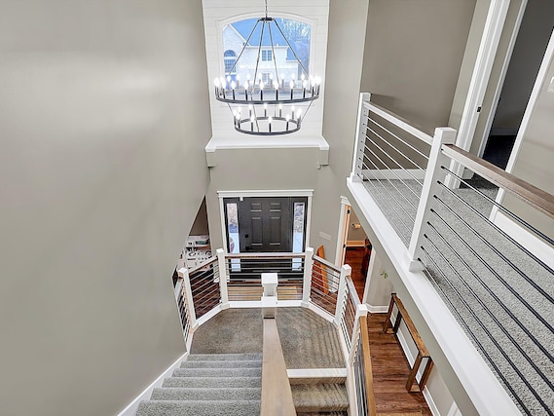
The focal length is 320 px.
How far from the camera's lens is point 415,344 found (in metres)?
4.78

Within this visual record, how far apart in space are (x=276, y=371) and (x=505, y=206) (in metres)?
2.36

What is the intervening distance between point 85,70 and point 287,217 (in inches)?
203

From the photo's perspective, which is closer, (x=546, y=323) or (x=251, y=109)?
(x=546, y=323)

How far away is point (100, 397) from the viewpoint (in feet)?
6.92

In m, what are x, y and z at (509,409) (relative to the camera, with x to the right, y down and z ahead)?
(1.08, 0.93, 1.52)

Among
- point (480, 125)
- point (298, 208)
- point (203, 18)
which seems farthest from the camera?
point (298, 208)

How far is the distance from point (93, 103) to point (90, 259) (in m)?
0.96

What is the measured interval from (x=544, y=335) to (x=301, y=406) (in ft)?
8.65

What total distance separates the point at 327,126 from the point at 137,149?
3.94 metres

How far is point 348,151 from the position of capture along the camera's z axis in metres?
4.62

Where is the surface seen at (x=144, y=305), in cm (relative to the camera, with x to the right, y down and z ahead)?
(-117, 86, 280)

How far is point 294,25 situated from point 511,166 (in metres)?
4.38

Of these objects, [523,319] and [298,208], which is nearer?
[523,319]

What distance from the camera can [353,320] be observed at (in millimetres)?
3726

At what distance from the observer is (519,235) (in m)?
2.69

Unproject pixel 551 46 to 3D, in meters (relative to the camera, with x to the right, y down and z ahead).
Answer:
(1.95, -1.15, 2.36)

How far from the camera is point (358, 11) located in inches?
154

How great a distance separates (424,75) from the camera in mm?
3916

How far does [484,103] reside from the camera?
3.59 metres

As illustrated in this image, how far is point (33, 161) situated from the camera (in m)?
1.43

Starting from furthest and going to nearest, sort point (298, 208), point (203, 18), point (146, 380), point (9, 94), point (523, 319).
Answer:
point (298, 208) > point (203, 18) > point (146, 380) > point (523, 319) > point (9, 94)

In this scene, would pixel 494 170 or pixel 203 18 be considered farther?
pixel 203 18
